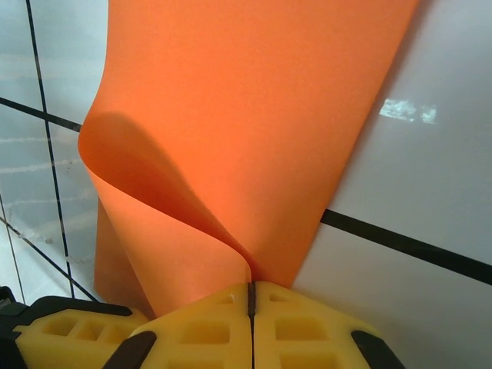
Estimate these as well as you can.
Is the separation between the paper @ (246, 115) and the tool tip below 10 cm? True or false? true
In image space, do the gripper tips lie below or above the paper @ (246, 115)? below
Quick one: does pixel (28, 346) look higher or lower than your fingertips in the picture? lower
